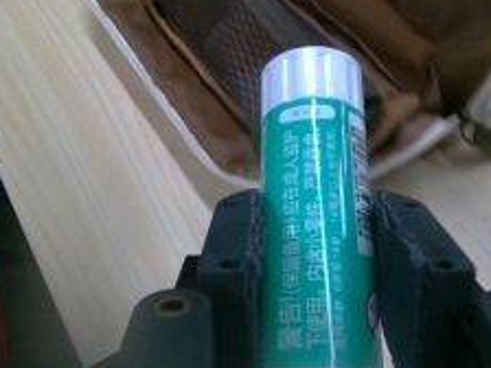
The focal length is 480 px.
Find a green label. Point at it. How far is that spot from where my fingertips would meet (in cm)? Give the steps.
Where the fingertips would meet: at (313, 228), depth ≈ 11.2 cm
Green label: at (318, 299), depth ≈ 8.7 cm
Forward = object depth - fingertip depth = 8.7 - 11.2 = -2.5 cm
Right of the fingertips ≈ -0.1 cm
Down from the fingertips ≈ 1.1 cm
Distance = sqrt(forward^2 + right^2 + down^2) = sqrt((-2.5)^2 + (-0.1)^2 + 1.1^2) = 2.7 cm
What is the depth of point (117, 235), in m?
0.195
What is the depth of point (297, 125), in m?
0.106
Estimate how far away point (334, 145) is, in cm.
10.2
